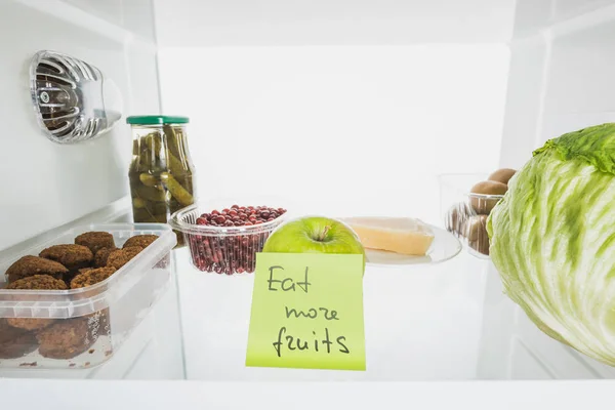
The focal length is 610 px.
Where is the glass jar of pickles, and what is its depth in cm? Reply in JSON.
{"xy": [160, 168], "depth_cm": 66.7}
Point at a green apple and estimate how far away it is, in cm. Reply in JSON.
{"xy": [315, 238], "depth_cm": 53.9}
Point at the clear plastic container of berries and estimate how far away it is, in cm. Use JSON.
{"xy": [227, 234], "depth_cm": 60.7}
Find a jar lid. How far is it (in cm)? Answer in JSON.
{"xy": [156, 120], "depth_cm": 64.6}
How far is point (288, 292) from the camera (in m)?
0.457
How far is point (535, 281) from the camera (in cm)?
45.2
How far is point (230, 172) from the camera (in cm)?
81.2
